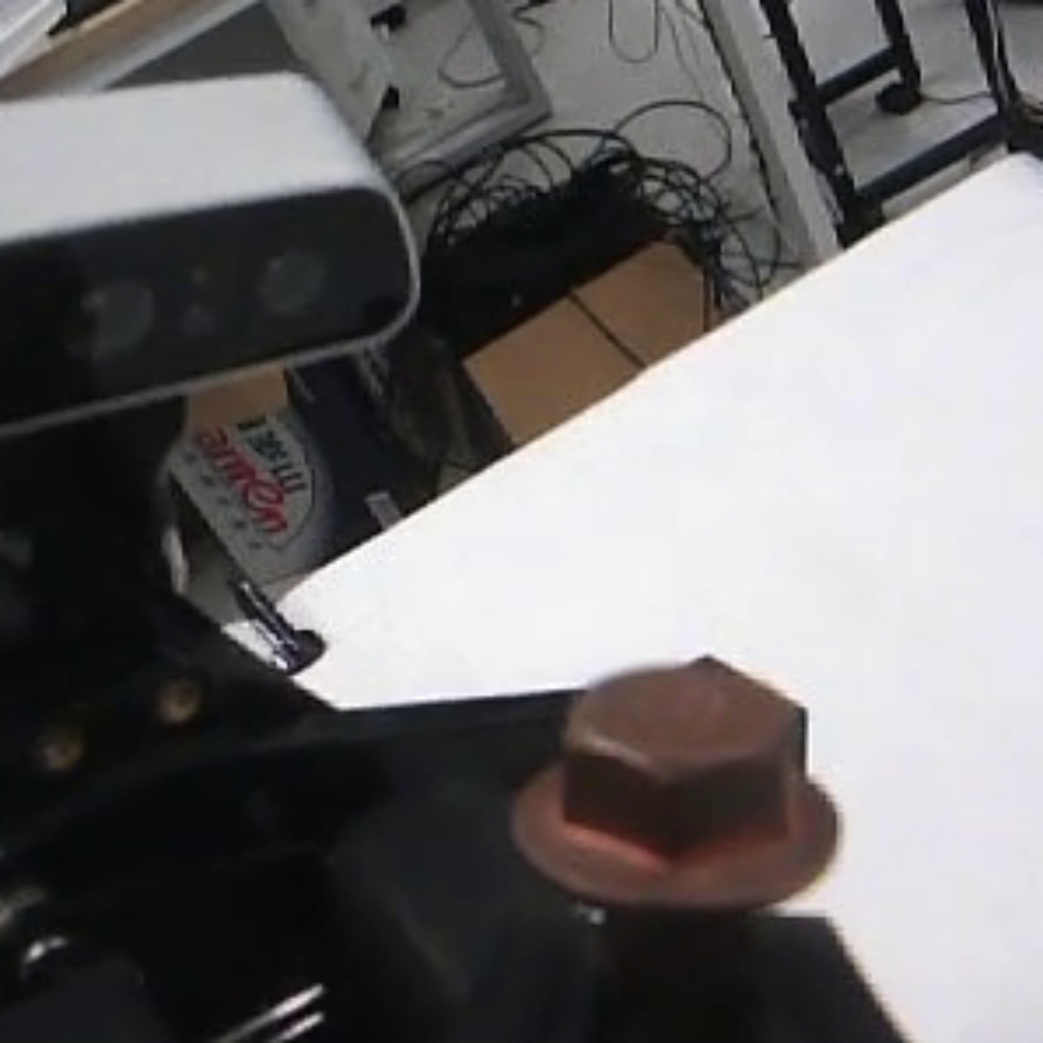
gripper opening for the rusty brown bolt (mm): 17
